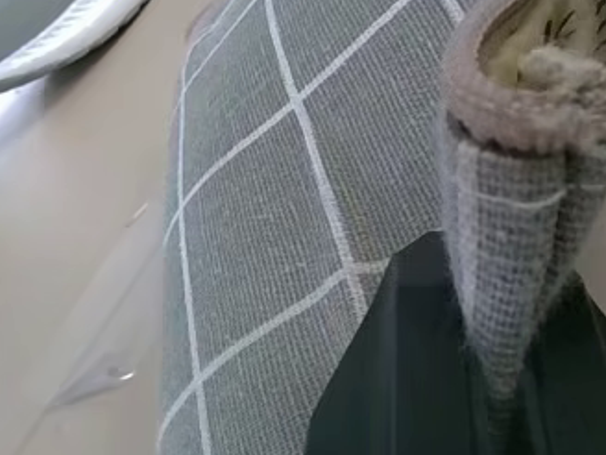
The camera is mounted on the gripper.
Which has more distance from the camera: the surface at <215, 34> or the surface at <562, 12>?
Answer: surface at <215, 34>
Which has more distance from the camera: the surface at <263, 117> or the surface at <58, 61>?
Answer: surface at <58, 61>
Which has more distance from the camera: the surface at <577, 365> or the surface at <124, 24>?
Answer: surface at <124, 24>
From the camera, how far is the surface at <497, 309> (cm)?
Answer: 6.2
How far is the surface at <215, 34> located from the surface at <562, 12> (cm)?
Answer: 14.2
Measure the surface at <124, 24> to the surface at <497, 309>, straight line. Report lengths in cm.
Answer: 36.6
